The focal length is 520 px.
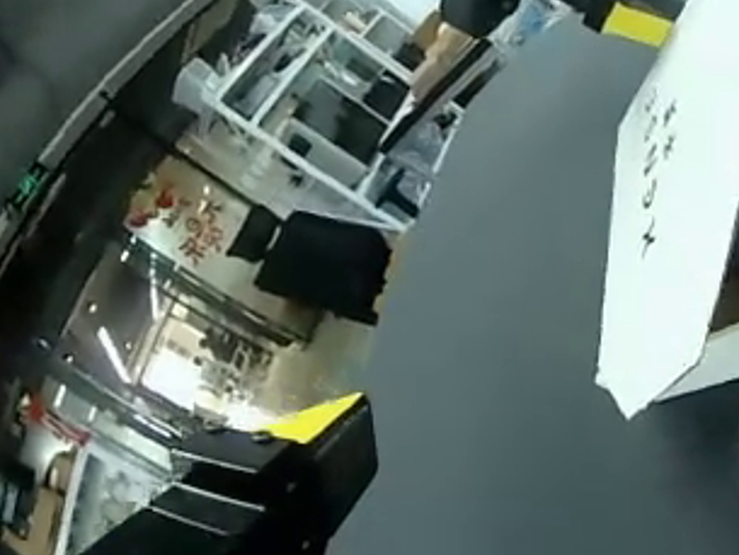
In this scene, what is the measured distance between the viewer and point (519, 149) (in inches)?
24.15

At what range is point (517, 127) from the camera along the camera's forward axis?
2.182 feet

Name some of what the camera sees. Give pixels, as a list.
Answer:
- box (725, 151)

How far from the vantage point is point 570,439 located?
11.62 inches

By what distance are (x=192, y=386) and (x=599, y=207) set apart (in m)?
5.07

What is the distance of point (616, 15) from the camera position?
0.799ft

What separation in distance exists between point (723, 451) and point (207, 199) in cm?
342.9

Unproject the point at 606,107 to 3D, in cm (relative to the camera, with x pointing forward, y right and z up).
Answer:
(45.5, 23.4, 17.3)

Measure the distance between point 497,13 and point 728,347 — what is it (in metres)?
0.23

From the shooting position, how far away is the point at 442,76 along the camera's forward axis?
1.60 metres

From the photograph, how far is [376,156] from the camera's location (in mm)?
3338

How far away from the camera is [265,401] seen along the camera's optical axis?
17.157 feet

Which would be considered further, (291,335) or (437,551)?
(291,335)

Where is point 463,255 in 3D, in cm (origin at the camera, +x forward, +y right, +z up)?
(60.5, 11.3, 2.6)

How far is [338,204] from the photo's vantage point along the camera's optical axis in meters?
3.40

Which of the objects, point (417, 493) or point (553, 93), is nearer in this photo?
point (417, 493)

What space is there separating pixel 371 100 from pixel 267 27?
93.3 cm

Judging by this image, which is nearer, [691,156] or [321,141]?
[691,156]
